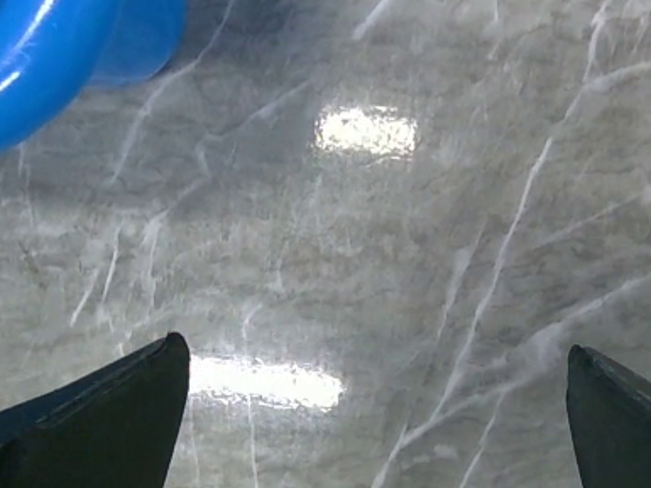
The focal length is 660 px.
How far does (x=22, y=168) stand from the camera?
0.259 m

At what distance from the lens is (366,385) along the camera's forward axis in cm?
24.7

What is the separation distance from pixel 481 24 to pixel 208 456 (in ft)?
0.623

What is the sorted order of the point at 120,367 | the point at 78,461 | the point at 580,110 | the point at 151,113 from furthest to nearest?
the point at 151,113
the point at 580,110
the point at 120,367
the point at 78,461

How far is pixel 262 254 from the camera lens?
0.249 m

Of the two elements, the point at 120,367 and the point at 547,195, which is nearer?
the point at 120,367

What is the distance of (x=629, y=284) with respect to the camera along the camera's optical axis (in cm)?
23.0

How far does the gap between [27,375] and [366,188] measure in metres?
0.149

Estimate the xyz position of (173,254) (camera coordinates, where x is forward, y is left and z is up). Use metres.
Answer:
(0.253, 0.056, -0.004)

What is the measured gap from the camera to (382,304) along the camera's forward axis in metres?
0.244

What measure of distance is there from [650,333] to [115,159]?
0.678 ft

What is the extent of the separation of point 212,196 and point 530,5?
0.132m

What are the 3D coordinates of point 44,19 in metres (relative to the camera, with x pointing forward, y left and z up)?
(0.119, 0.047, 0.038)

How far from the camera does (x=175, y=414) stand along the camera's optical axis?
145 millimetres

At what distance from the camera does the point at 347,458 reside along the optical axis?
25.0 centimetres

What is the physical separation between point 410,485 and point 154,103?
0.561ft

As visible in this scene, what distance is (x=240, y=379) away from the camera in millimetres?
253

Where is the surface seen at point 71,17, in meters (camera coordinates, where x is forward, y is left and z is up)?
(0.119, 0.043, 0.038)

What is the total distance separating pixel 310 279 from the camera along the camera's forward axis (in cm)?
24.7

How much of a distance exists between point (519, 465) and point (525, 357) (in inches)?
1.66

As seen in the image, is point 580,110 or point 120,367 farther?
point 580,110

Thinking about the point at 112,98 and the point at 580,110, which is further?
the point at 112,98

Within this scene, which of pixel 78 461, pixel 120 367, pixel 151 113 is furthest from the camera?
pixel 151 113
